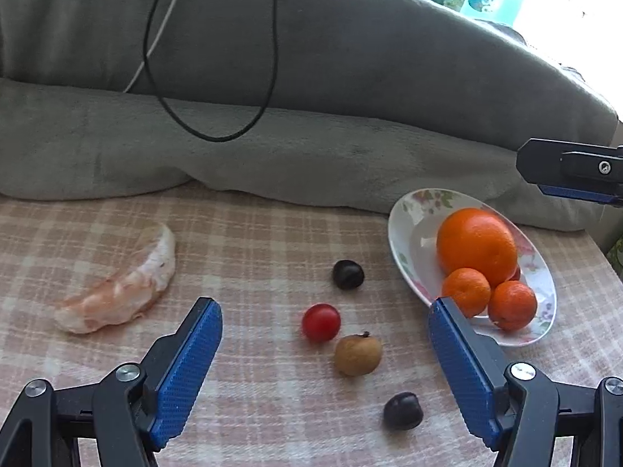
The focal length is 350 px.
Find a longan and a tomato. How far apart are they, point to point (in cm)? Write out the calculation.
Longan: pixel (358, 355), depth ≈ 19.5 cm
Tomato: pixel (321, 322), depth ≈ 21.1 cm
Difference across the image ≈ 2.7 cm
Depth difference = 21.1 − 19.5 = 1.6 cm
Total distance = √(difference across the image² + depth difference²) = √(2.7² + 1.6²) = 3.1 cm
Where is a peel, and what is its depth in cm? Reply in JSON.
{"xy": [121, 296], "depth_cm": 17.9}
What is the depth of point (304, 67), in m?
0.284
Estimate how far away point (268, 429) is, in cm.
16.7
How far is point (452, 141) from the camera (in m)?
0.349
